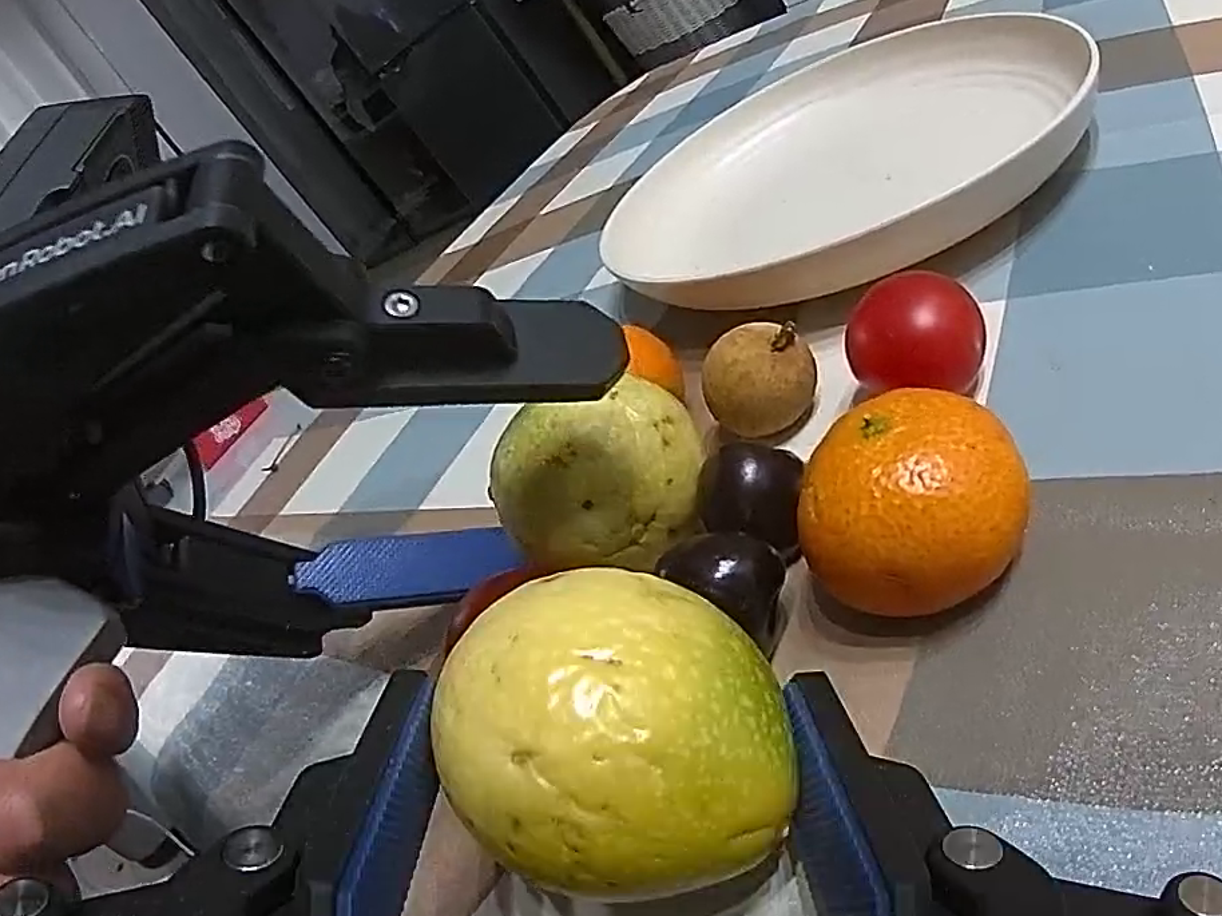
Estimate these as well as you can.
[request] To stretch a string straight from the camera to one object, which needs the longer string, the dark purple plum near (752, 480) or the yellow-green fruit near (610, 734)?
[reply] the dark purple plum
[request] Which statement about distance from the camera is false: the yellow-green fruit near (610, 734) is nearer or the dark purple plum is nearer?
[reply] the dark purple plum is nearer
